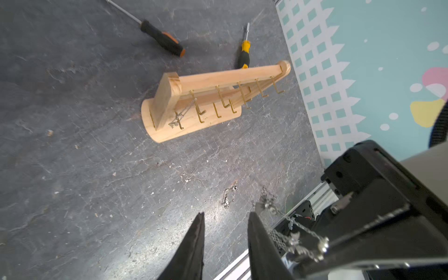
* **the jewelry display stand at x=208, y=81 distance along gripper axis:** 14.8 centimetres.
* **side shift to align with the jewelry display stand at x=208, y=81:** Left: 2.3 centimetres.
